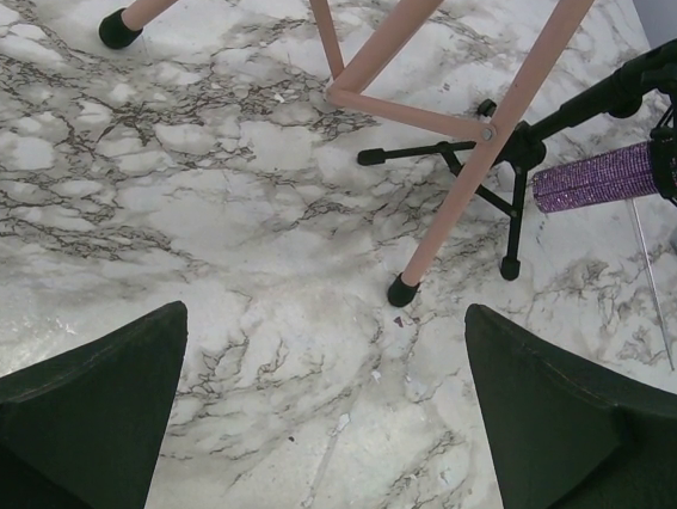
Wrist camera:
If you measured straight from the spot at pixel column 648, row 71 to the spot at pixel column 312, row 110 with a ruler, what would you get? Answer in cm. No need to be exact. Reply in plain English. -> distance from the spot at pixel column 648, row 71 to the spot at pixel column 312, row 110 is roughly 23 cm
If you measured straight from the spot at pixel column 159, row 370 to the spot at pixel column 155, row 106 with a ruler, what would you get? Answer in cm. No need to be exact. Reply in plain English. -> distance from the spot at pixel column 159, row 370 to the spot at pixel column 155, row 106 is roughly 24 cm
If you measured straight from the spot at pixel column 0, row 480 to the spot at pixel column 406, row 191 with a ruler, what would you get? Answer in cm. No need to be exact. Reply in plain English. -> distance from the spot at pixel column 0, row 480 to the spot at pixel column 406, row 191 is roughly 36 cm
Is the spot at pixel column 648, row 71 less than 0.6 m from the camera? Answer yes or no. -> Yes.
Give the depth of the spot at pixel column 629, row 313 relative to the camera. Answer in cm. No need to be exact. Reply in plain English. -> The spot at pixel column 629, row 313 lies at roughly 51 cm from the camera.
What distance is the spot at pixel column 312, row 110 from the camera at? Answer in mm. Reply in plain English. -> The estimated depth of the spot at pixel column 312, row 110 from the camera is 377 mm.
